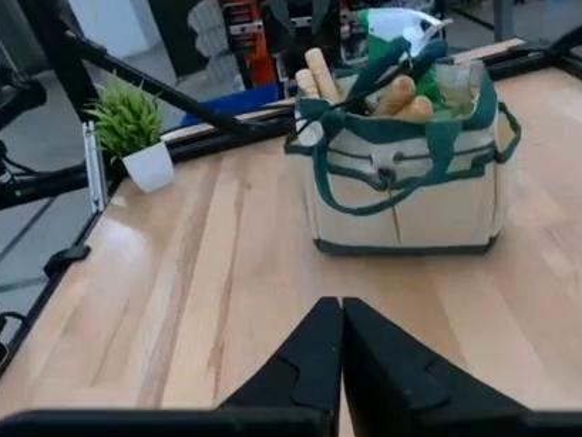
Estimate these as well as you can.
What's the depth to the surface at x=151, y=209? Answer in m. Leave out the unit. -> 0.67
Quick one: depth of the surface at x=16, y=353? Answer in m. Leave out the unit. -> 0.47
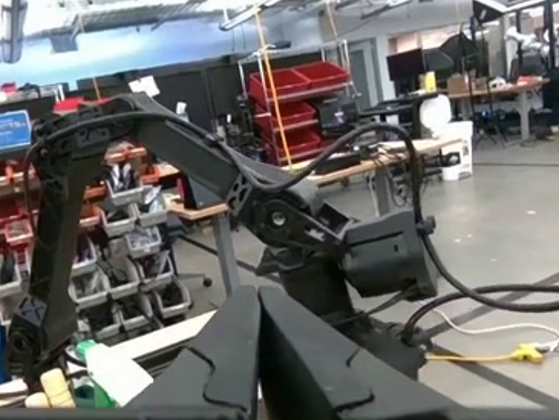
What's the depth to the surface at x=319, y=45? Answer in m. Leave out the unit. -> 5.67
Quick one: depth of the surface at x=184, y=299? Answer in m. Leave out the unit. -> 2.40
